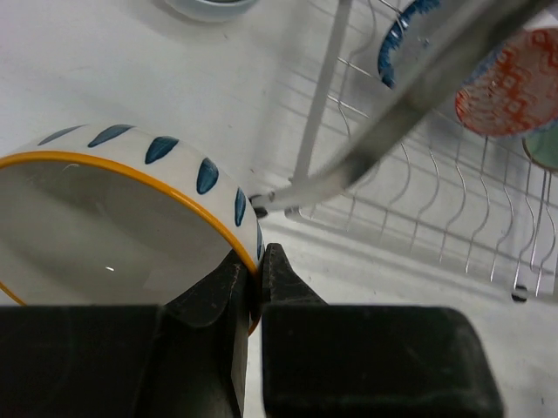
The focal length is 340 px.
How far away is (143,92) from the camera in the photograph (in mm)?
304

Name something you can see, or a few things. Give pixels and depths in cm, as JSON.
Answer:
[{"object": "blue-spotted bowl", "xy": [105, 226], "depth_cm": 16.4}]

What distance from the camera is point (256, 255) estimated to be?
119 millimetres

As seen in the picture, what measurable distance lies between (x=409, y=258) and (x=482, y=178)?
15.8 centimetres

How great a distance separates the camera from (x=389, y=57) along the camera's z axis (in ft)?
1.159

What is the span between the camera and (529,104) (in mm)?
344

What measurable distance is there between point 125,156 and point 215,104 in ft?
0.782

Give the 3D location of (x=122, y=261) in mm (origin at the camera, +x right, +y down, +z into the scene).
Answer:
(-74, 24, 169)

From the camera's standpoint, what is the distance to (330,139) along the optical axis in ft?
1.199

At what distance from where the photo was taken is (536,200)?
0.472 m

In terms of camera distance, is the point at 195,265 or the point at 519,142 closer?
the point at 195,265

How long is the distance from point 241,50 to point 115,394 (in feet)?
1.171

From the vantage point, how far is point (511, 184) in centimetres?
45.9

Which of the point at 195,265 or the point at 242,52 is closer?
the point at 195,265

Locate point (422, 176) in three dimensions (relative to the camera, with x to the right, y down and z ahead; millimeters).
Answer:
(179, -43, 407)

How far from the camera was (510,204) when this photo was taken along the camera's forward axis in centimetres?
45.4

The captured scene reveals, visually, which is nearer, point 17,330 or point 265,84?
point 17,330

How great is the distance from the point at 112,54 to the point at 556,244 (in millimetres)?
608
